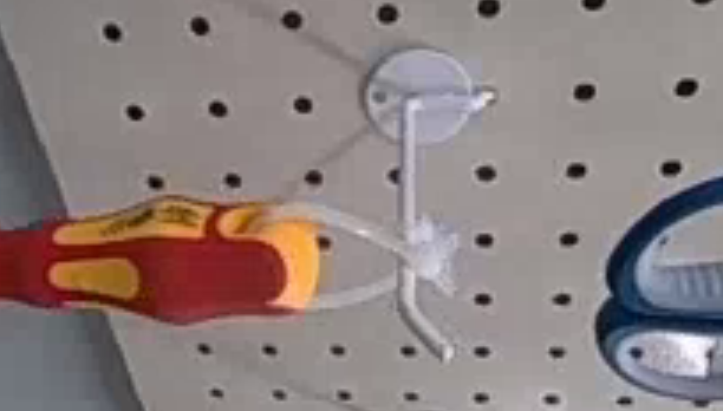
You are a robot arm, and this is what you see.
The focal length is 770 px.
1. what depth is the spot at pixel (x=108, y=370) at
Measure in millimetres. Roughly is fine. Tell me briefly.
Somewhere near 386 millimetres.
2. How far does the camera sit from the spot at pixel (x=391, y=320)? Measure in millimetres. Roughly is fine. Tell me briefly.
Close to 305 millimetres.
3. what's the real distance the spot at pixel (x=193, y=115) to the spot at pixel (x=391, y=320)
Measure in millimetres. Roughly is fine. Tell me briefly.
Somewhere around 114 millimetres.
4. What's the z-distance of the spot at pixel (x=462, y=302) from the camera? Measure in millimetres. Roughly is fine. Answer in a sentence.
The spot at pixel (x=462, y=302) sits about 296 millimetres away.
